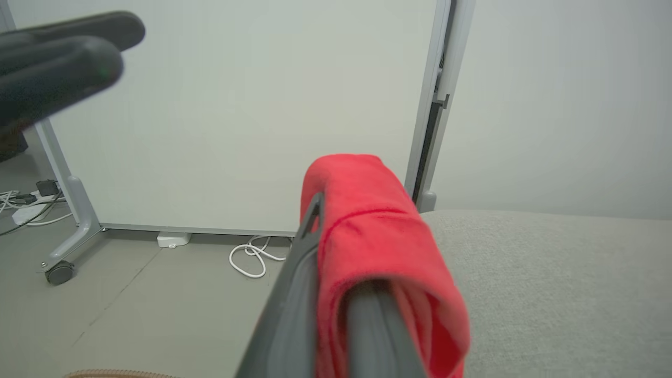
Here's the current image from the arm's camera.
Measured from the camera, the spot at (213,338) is 57.8 cm away.
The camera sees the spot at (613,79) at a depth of 56.0 cm.
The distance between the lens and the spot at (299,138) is 66.4 cm.
